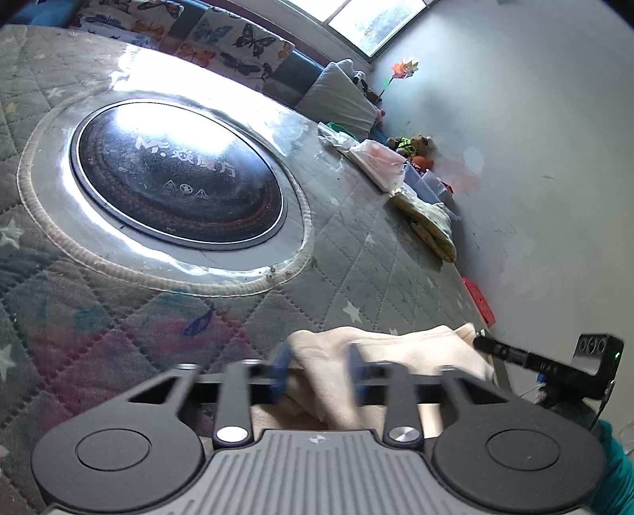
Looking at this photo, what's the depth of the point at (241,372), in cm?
9.0
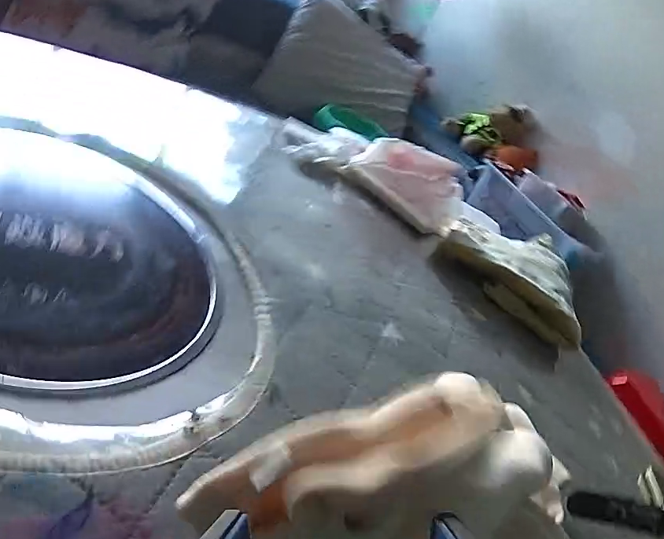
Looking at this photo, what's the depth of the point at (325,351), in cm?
35.6
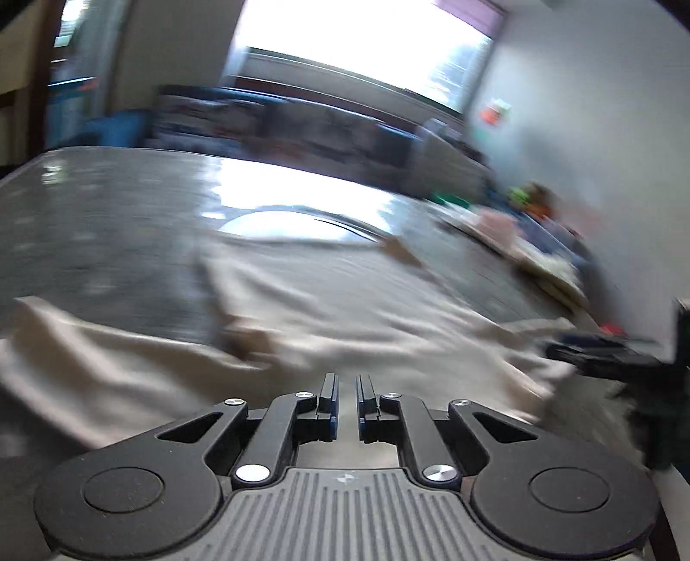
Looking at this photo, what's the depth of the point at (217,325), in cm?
23.9
